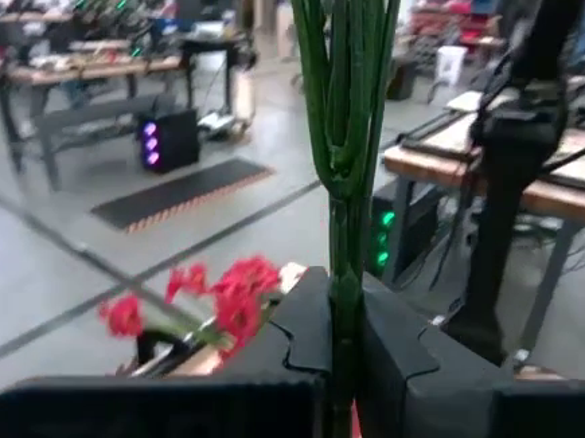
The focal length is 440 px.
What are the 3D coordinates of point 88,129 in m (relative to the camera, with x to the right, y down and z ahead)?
(-1.674, -0.733, 3.582)

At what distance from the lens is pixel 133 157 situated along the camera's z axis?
3.891m

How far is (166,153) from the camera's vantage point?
3.582 meters

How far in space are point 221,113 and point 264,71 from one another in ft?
6.519

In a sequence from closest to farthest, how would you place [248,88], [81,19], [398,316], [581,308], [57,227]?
[398,316], [581,308], [57,227], [81,19], [248,88]

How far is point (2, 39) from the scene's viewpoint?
311.5 cm

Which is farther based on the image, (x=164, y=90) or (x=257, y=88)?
(x=257, y=88)

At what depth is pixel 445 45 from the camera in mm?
5483

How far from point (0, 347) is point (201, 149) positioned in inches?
93.19

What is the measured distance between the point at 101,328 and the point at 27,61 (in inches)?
90.04

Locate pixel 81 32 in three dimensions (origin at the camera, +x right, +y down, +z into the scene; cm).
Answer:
(-173.1, -152.8, 356.9)

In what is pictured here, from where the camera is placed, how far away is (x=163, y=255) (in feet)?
8.348

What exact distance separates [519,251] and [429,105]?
137.67 inches

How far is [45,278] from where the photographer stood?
2295 millimetres

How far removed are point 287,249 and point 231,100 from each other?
8.706 feet

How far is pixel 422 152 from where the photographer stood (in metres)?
1.745

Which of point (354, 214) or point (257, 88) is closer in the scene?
point (354, 214)

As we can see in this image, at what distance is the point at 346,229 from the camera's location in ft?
0.290

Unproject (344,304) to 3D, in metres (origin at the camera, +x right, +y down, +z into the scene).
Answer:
(0.011, 0.017, 0.088)

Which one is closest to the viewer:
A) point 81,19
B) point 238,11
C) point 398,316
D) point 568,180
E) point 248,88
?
point 398,316

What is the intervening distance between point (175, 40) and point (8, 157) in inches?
68.92

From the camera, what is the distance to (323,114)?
0.080m
